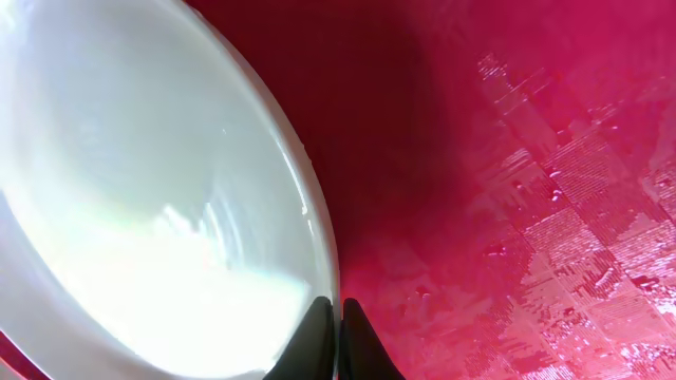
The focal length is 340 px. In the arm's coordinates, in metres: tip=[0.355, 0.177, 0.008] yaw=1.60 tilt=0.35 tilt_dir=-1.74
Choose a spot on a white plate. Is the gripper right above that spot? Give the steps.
White plate: at (167, 247)
Spot straight below the gripper: (349, 285)
Gap right in the picture: about -0.074 m
Gap up in the picture: about -0.003 m
Picture right, in the arm's axes = (cos(yaw), sin(yaw)) = (cos(1.60), sin(1.60)) = (-0.029, 1.000)
Picture up, in the arm's axes = (-sin(yaw), cos(yaw)) = (-1.000, -0.029)
Move = gap right * picture right + gap up * picture up = -0.074 * (-0.029, 1.000) + (-0.003) * (-1.000, -0.029) = (0.005, -0.074) m
Target = tip + move = (0.355, 0.177) + (0.005, -0.074) = (0.360, 0.103) m
Length of the move = sqrt(0.005^2 + (-0.074)^2) = 0.074 m
Lined up (within 0.02 m)? 0.074 >= 0.02, so no
